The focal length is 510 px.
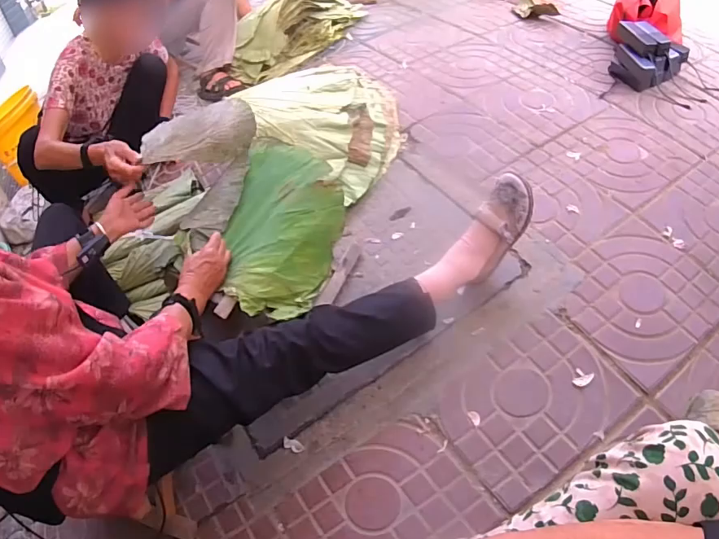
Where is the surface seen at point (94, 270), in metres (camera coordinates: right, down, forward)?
(-0.572, -0.005, 0.967)

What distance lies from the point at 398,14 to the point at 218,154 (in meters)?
1.382

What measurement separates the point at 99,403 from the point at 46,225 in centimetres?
55.0

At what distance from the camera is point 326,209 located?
869mm

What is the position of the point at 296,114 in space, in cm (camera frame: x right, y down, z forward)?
(-16.6, -38.1, 120.3)

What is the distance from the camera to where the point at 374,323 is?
82.5 centimetres

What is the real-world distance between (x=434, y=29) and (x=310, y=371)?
1.545 meters

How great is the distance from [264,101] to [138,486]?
940 mm

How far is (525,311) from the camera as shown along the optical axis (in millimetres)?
916

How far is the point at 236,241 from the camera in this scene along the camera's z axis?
89.7cm

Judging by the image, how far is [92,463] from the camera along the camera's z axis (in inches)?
22.93

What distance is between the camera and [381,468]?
2.606 feet

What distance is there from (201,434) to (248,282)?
0.836 feet

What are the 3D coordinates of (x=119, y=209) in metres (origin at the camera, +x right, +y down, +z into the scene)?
(-0.486, -0.122, 0.923)

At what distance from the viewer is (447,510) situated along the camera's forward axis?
2.354 feet

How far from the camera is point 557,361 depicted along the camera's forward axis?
83.2cm

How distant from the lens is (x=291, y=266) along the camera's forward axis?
0.842 m
